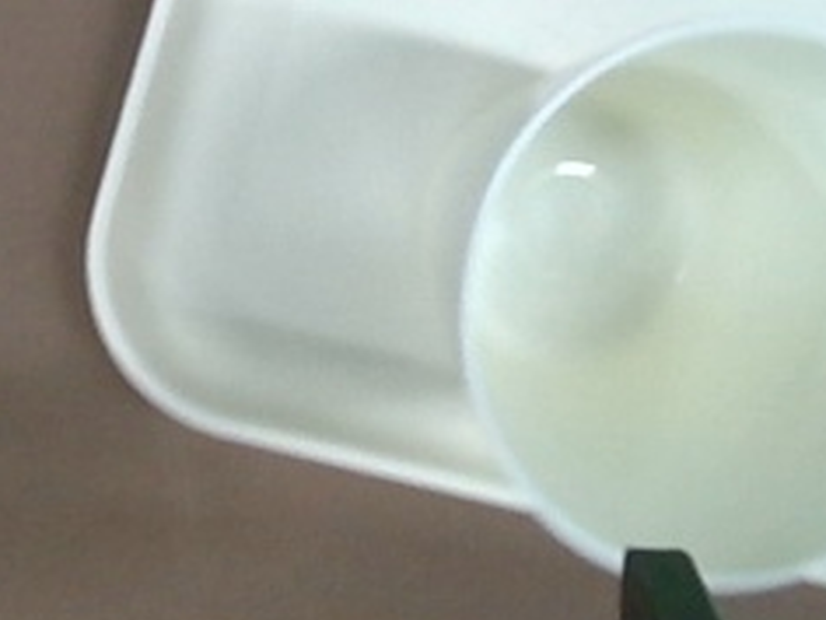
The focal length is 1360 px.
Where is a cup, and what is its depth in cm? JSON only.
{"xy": [733, 310], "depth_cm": 24.1}
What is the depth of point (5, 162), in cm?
24.9
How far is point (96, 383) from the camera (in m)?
0.253
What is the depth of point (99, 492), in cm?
25.4
